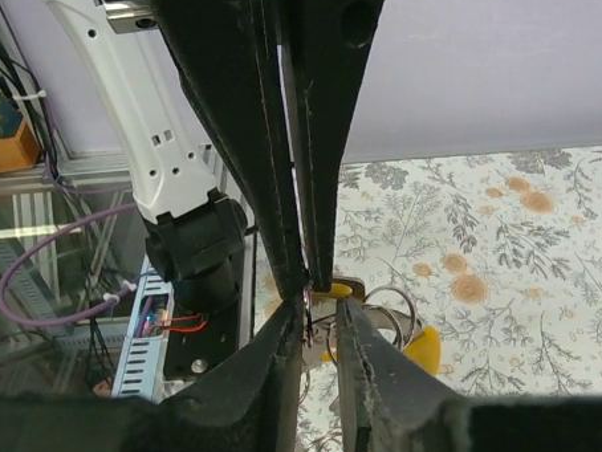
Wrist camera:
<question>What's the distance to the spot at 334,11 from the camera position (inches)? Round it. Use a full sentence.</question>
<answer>Relative to the camera, the spot at 334,11 sits at a depth of 4 in.</answer>
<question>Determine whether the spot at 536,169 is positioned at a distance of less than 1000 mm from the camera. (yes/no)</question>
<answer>Yes</answer>
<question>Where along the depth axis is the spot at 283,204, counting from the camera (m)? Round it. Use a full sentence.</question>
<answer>The spot at 283,204 lies at roughly 0.13 m from the camera.</answer>
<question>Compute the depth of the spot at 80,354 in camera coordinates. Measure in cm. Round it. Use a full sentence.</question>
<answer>In camera coordinates, the spot at 80,354 has a depth of 53 cm.</answer>
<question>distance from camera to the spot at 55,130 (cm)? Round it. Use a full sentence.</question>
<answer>The range from the camera to the spot at 55,130 is 75 cm.</answer>
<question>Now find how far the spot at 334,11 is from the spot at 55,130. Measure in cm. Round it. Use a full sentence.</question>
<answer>The straight-line distance between the spot at 55,130 and the spot at 334,11 is 75 cm.</answer>
